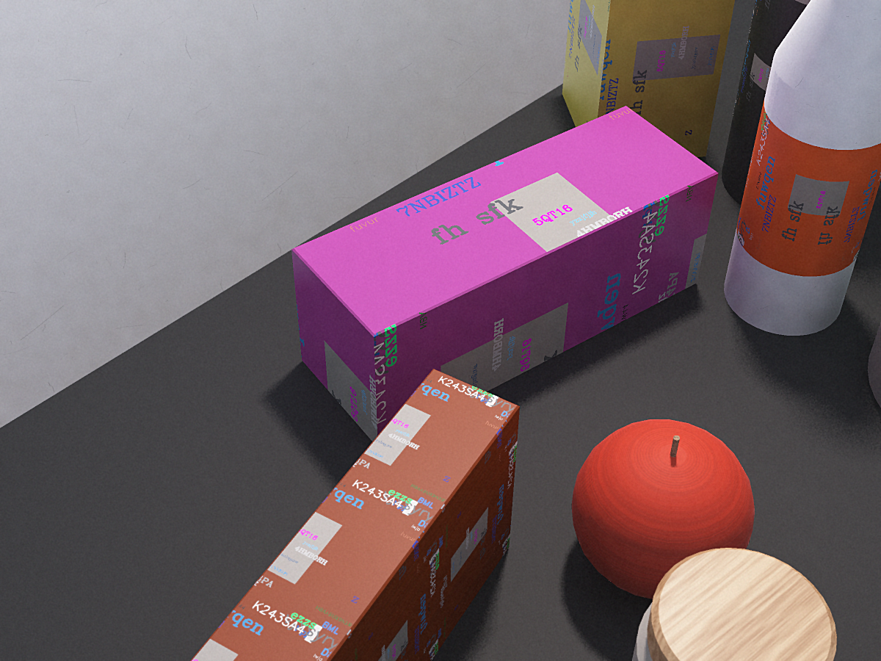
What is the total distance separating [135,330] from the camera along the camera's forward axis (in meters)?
1.19

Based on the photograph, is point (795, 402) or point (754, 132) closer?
point (795, 402)

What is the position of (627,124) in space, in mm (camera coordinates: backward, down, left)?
(-660, -104, -94)

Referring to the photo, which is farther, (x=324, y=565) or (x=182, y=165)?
(x=182, y=165)

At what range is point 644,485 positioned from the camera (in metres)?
0.51

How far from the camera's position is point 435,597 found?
496 millimetres

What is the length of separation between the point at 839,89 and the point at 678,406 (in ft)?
0.53

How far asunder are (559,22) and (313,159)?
1.181ft

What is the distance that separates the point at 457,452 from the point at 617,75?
30.7 cm

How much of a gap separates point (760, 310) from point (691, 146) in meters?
0.14

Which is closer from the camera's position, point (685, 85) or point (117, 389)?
point (117, 389)

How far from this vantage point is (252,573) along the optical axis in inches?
21.75

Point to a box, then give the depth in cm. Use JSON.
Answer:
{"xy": [502, 265], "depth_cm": 58.3}

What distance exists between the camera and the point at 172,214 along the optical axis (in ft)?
3.77

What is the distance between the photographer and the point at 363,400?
592 millimetres

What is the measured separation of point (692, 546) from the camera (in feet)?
1.65

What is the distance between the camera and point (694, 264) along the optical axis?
0.67 meters

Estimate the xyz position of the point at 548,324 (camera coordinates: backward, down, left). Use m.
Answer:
(-0.624, -0.003, -0.051)
